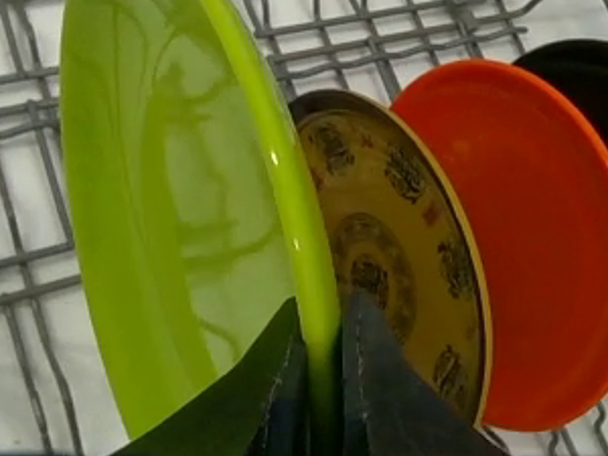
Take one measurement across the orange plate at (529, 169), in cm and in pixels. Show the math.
True span ≈ 13.3 cm
Edges: (484, 61), (586, 410)
Apparent span = √((586 − 484)² + (410 − 61)²) = 364 px
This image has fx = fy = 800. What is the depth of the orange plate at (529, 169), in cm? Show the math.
Distance from the camera = focal length × true span ÷ apparent span = 800 × 13.3 ÷ 364 = 29.2 cm
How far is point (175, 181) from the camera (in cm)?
20.1
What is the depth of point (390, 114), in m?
0.264
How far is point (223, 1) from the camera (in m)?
0.135
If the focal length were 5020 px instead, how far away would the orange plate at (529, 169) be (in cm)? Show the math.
Distance from the camera = focal length × true span ÷ apparent span = 5020 × 13.3 ÷ 364 = 183.4 cm
